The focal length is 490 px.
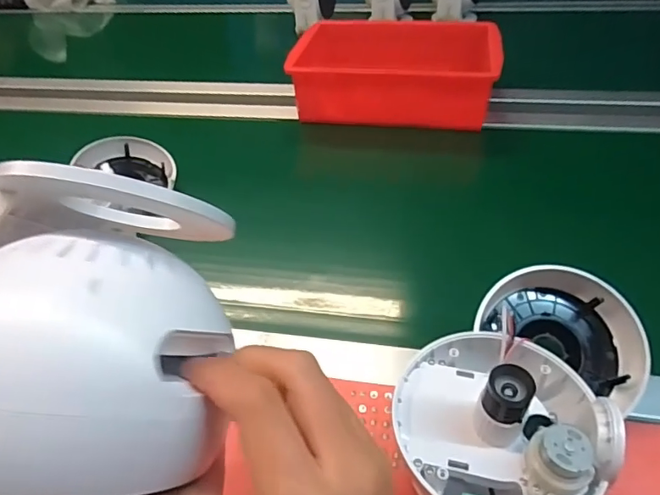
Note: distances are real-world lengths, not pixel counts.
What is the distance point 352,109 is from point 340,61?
7.5 cm

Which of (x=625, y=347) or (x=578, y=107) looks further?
(x=578, y=107)

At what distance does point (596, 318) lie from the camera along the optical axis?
38.2 centimetres

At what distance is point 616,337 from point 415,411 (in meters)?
0.18

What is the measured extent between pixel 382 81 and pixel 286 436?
0.64 metres

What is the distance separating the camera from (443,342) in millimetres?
323

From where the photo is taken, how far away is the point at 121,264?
0.551ft

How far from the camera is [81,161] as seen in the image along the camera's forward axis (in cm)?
60.5

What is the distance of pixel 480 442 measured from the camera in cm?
27.9

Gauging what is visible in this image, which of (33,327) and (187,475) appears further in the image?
(187,475)

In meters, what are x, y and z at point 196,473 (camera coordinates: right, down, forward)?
(-0.048, 0.081, 0.175)

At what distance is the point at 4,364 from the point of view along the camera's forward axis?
0.15 m

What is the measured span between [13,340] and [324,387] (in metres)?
0.10

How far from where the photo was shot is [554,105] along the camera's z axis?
1.02 m

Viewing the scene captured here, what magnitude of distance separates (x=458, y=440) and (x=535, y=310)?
0.15 metres

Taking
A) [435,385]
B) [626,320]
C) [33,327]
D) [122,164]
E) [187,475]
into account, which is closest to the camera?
[33,327]

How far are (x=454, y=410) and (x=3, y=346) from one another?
0.779ft

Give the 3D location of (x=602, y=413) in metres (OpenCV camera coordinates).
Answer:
(0.147, 0.089, 0.263)

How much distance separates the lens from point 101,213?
21.5cm

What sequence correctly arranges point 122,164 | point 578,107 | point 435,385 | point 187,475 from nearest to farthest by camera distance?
point 187,475 → point 435,385 → point 122,164 → point 578,107

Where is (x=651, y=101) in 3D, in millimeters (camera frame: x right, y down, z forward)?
(571, -260, 867)

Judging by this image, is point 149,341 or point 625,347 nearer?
point 149,341

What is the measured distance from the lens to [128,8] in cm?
134.8
